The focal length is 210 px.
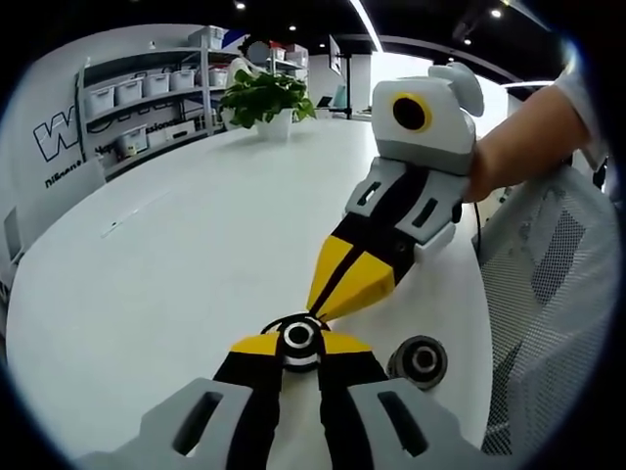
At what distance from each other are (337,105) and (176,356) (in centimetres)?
217.5

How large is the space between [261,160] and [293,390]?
1.692 ft

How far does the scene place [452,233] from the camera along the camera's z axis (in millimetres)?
103

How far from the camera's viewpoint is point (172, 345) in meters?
0.127

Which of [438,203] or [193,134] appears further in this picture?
[193,134]

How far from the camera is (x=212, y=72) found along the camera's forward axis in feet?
5.610

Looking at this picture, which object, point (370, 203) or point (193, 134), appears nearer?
point (370, 203)

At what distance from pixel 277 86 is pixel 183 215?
57.0 centimetres

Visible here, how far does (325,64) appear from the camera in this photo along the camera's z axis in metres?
3.870

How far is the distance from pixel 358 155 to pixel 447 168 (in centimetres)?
47.5

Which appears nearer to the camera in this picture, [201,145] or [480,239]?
[480,239]

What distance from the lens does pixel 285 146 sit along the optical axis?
0.640 m

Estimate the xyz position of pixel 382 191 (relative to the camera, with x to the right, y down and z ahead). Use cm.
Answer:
(5.1, -3.3, 13.4)

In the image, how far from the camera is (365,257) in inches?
4.34

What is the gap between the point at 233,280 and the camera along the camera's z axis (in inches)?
7.40

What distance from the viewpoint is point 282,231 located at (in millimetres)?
250

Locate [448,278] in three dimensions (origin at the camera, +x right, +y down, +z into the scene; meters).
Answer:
(0.149, 0.042, 0.184)

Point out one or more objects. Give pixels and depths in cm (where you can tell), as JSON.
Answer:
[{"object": "mesh chair", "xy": [549, 294]}, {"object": "thin black rubber ring", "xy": [277, 322]}, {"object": "small metal wheel", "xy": [297, 337], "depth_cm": 12.4}]
